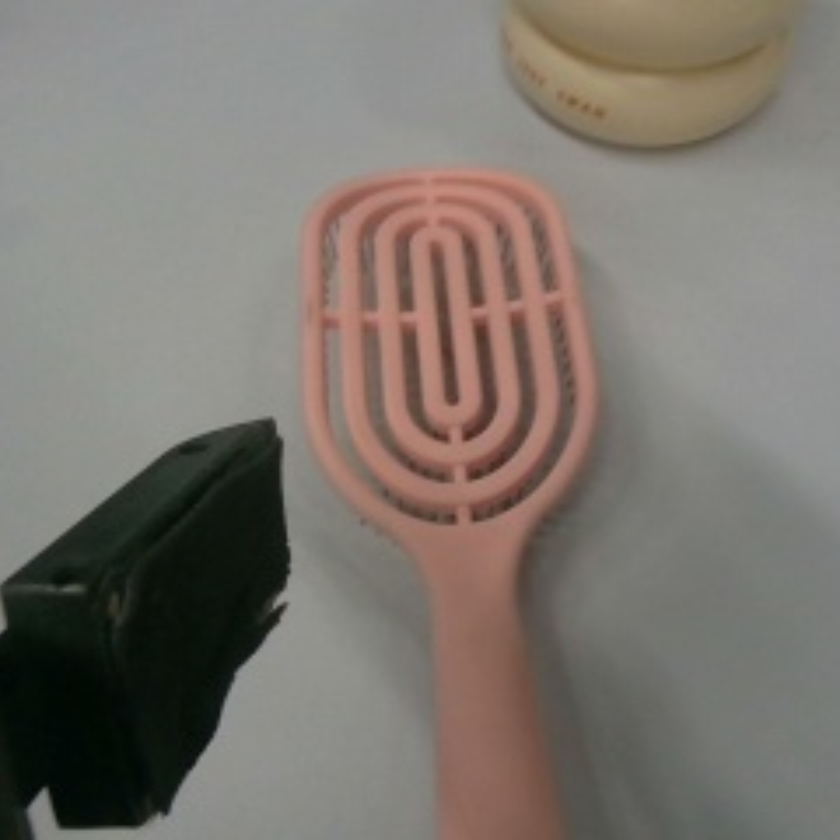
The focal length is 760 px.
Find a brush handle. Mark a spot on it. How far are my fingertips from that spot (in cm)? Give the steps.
Where the fingertips would meet: pixel (587, 463), depth ≈ 11.2 cm
Brush handle: pixel (495, 764), depth ≈ 15.7 cm
Ahead = object depth - fingertip depth = 15.7 - 11.2 = 4.5 cm
Right of the fingertips ≈ -1.5 cm
Down from the fingertips ≈ 6.5 cm
Total distance = sqrt(ahead^2 + right^2 + down^2) = sqrt(4.5^2 + (-1.5)^2 + 6.5^2) = 8.0 cm
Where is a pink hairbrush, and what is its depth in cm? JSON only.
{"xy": [449, 362], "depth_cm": 19.8}
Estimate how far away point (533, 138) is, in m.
0.270
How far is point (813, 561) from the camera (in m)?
0.203
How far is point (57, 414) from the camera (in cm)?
21.9
